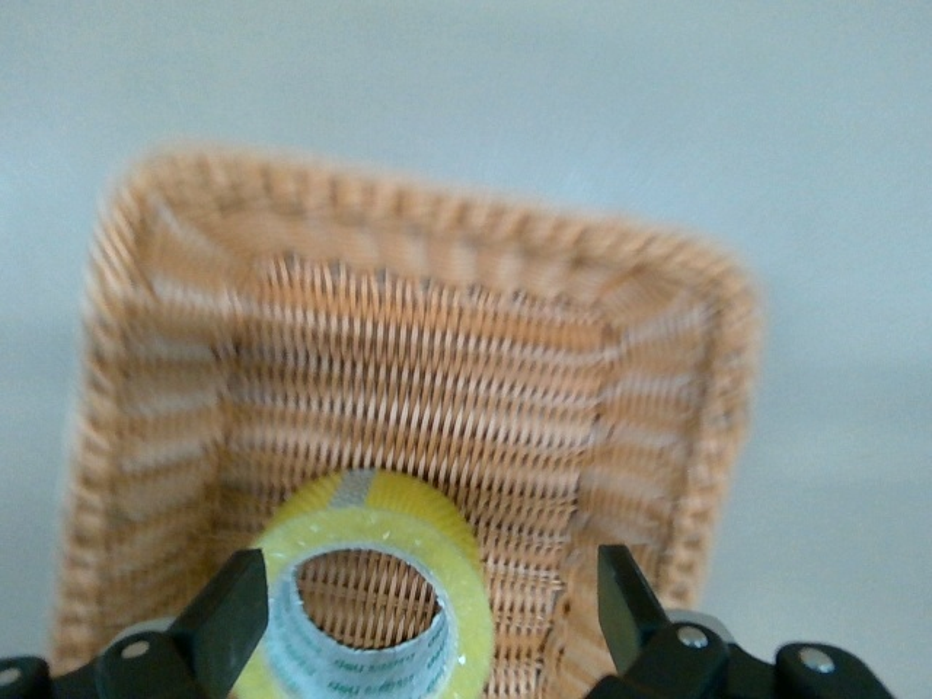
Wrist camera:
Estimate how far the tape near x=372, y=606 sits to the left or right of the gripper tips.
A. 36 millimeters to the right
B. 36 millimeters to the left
B
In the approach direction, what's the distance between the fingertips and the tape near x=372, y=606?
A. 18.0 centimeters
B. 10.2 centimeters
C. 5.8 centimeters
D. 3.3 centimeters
B
